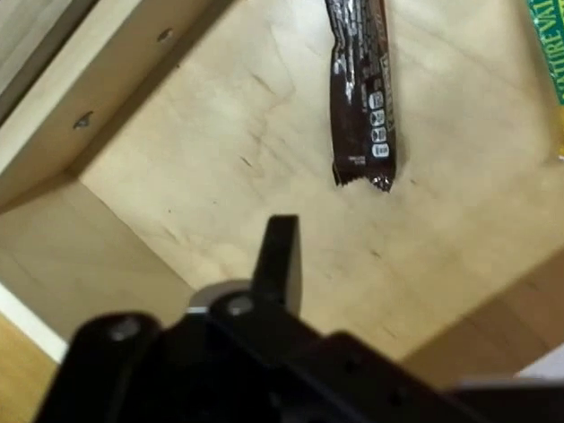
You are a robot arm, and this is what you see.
the brown-wrapped bar at (361, 45) z distance from camera: 28.1cm.
point (335, 400) / the brown-wrapped bar at (361, 45) distance: 22.0cm.
viewer distance to point (459, 368): 37.2cm.
camera-to-drawer at (231, 125) distance: 35.3cm.
closer one (point (335, 400), point (312, 41)): Point (335, 400).
lens-to-point (227, 47) distance: 33.5cm.
range to point (547, 308): 34.1cm.
distance between the drawer at (231, 125) and point (227, 47): 4.2cm.
